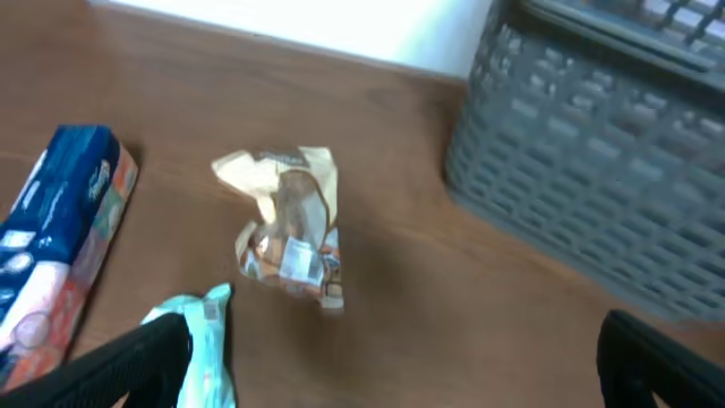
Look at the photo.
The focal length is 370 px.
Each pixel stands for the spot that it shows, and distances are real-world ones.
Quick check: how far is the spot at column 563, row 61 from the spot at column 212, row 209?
~37.9 cm.
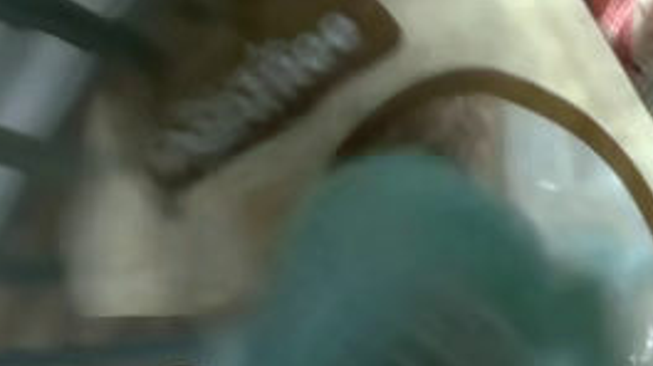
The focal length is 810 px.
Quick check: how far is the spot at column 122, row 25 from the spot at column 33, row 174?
~4.6 cm.
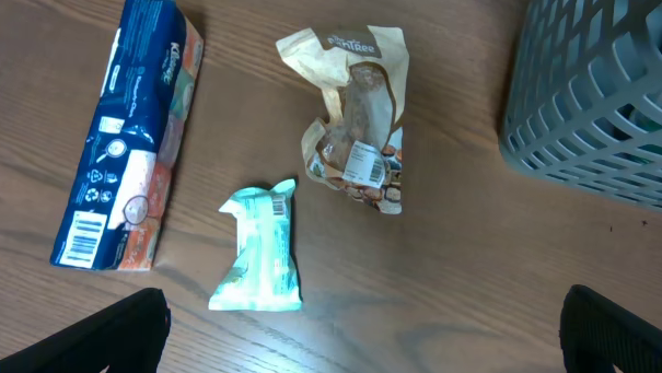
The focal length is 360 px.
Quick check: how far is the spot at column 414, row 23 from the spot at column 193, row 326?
~42.1 cm.
